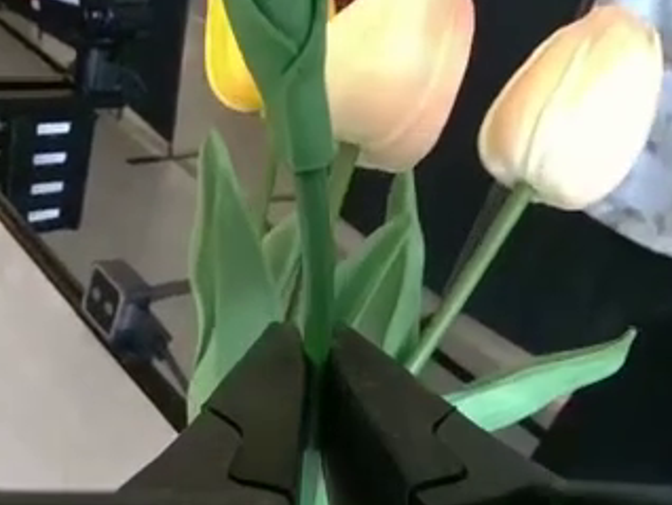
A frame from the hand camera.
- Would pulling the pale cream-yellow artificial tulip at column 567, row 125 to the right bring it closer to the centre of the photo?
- no
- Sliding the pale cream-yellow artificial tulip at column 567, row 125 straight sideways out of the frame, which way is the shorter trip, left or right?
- right
